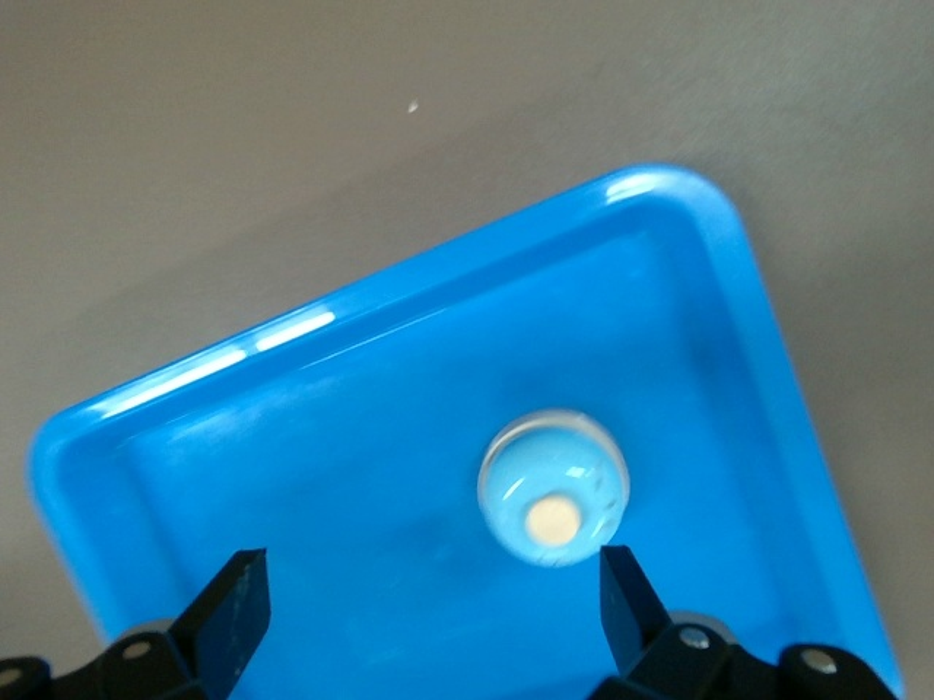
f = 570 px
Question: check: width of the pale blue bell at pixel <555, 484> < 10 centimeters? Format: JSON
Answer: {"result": true}

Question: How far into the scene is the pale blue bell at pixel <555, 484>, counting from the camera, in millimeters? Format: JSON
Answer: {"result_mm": 222}

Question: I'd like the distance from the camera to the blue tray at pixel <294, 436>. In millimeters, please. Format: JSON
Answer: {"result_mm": 273}

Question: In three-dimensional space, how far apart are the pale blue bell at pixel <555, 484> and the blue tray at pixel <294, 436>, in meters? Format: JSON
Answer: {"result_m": 0.130}

